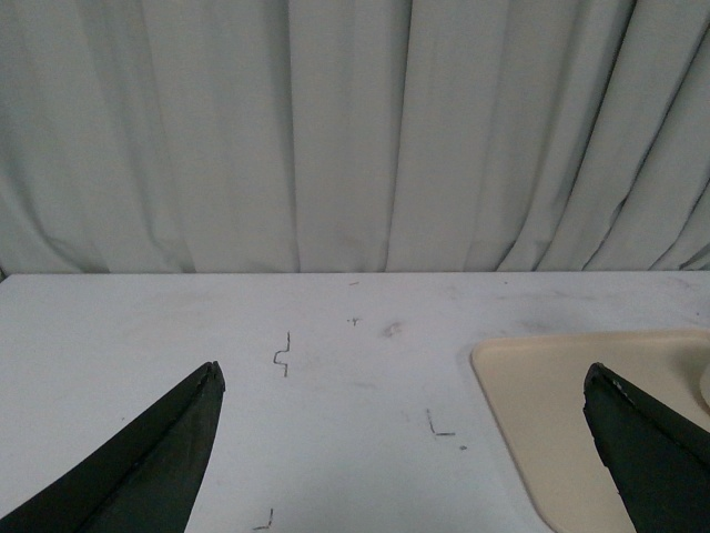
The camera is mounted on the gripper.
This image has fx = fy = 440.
Has the point at (335, 423) got more than 8 inches of space between it and the camera? Write 1 for yes and 0 for no.
Answer:
1
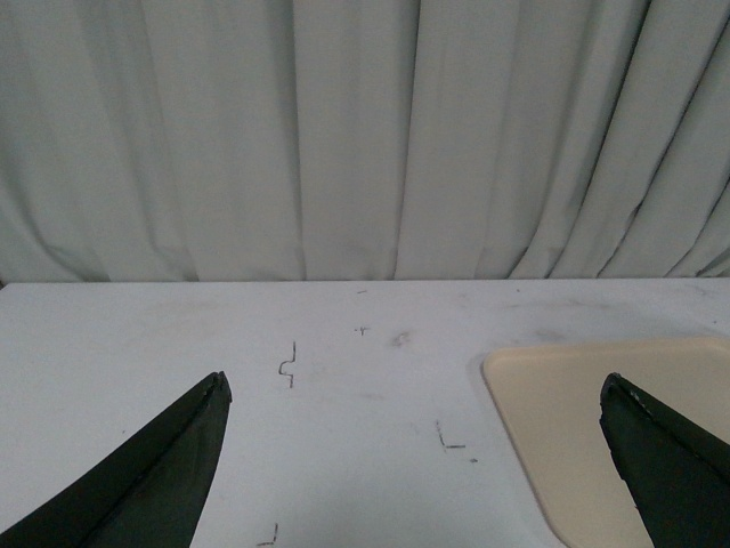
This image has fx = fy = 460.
Has the point at (716, 344) got more than 13 inches of space between it and the camera? Write 1 for yes and 0 for no.
Answer:
1
